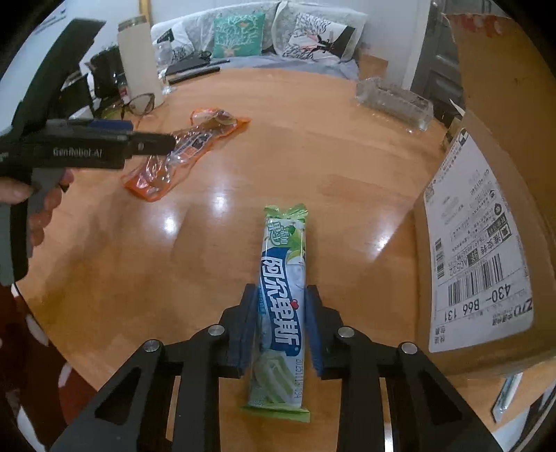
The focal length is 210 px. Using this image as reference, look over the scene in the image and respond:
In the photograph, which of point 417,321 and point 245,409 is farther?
point 417,321

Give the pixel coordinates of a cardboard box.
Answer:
(487, 226)

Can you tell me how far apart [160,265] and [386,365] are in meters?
0.154

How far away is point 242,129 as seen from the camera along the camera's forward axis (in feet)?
0.815

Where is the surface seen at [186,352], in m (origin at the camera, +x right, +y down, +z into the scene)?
(-0.033, 0.042, 0.065)

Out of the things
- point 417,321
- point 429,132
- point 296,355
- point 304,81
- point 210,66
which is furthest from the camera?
point 210,66

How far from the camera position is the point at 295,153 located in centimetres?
22.0

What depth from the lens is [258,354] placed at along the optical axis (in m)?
0.100

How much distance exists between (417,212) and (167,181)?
241mm

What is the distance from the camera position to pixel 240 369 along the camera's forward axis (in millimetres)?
66

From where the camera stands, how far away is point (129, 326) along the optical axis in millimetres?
114

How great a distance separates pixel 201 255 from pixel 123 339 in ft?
0.290

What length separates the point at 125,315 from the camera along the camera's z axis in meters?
0.118

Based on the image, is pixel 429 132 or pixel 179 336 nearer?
pixel 179 336

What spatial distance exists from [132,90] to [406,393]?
51.9 cm

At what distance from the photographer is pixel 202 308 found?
0.417 ft

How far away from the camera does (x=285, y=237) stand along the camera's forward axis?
14.1cm

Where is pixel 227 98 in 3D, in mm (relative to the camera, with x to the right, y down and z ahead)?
(-89, -247, 318)
